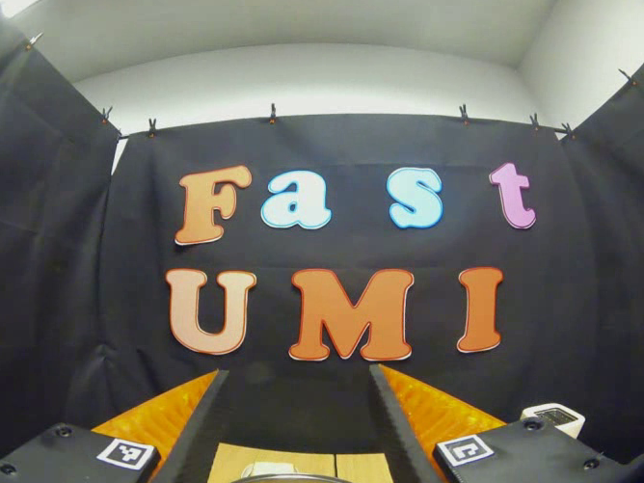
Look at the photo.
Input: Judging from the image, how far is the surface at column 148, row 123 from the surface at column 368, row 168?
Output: 0.903 m
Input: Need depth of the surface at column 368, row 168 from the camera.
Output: 0.904 m
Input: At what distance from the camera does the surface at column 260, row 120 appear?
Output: 0.992 m
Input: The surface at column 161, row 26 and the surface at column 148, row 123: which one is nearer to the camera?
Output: the surface at column 148, row 123
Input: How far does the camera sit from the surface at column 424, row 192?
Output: 0.865 m
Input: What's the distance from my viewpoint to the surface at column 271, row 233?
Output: 0.872 m
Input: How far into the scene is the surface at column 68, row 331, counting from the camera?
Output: 0.635 m
